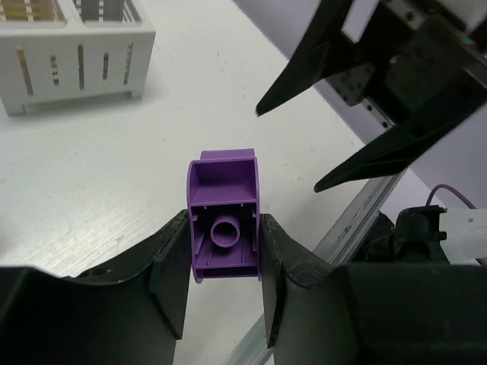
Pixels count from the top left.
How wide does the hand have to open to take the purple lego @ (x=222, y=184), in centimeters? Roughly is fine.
That'd be about 3 centimeters.

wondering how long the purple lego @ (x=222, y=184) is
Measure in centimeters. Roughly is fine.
Maybe 6 centimeters.

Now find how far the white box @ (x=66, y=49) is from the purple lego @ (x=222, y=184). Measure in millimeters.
Best guess: 323 millimeters.

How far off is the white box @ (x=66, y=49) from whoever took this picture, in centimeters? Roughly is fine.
The depth is 35 centimeters.

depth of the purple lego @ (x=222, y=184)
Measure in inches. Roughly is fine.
Roughly 6 inches.

